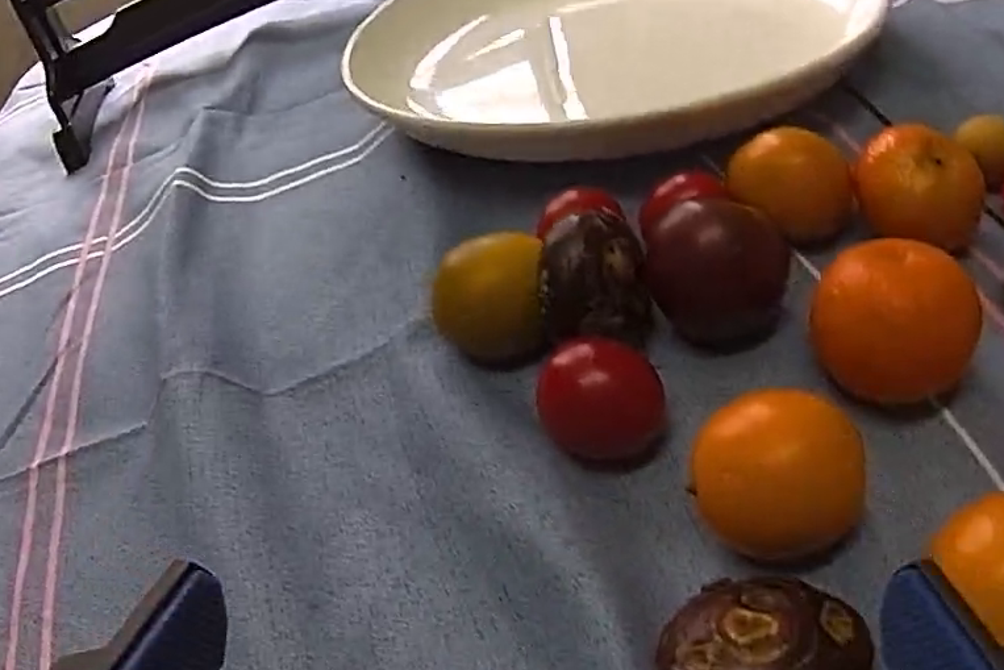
**Question:** To move the white oval plate at (677, 29) away from the middle of the image, do I slide it left or right?
**Answer:** Right

**Question:** Which of the red fruit at (596, 398) or the small orange fruit at (895, 308) does not have the other one to its right, from the camera's view?
**Answer:** The small orange fruit

**Question:** If this image were projected onto a see-through screen, is the white oval plate at (677, 29) on the right or left for viewers on the projector's side?
**Answer:** Right

**Question:** Which way should a virtual pan shift the view, left or right, so that the small orange fruit at (895, 308) drifts toward the centre?
**Answer:** Right

**Question:** From the camera's spot, on which side of the dark brown fruit at (763, 665) should I tell someone to look for the red fruit at (596, 398), left or right?
**Answer:** Left

